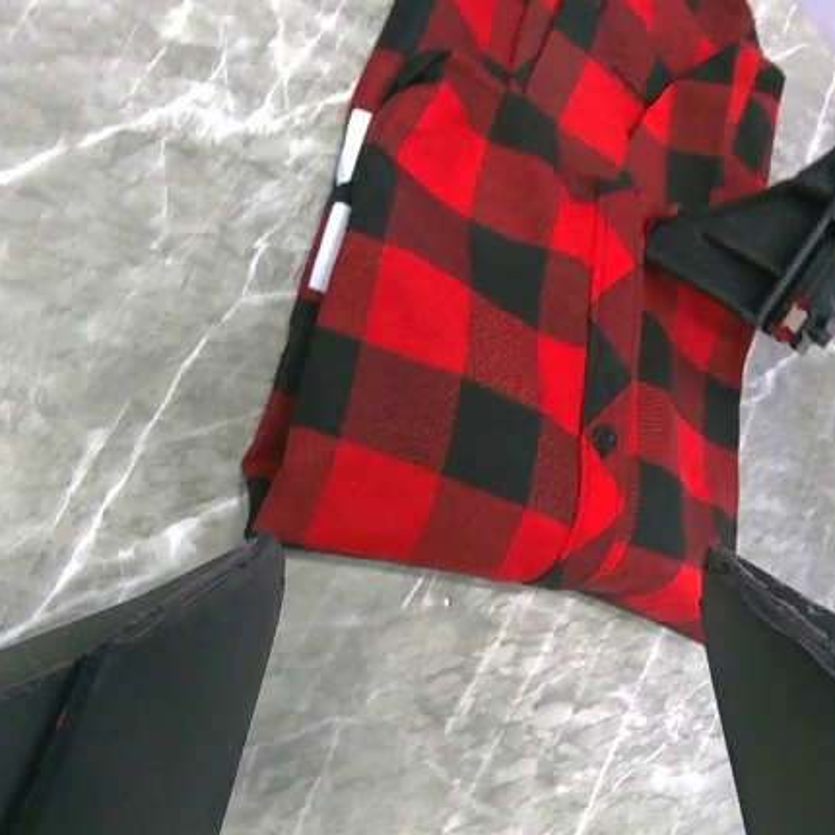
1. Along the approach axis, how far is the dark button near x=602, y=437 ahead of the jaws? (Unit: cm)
about 13.6 centimetres
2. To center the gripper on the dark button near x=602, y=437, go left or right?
right
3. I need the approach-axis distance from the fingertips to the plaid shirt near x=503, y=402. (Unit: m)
about 0.131 metres
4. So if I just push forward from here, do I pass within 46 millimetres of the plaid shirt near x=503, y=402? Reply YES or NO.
NO
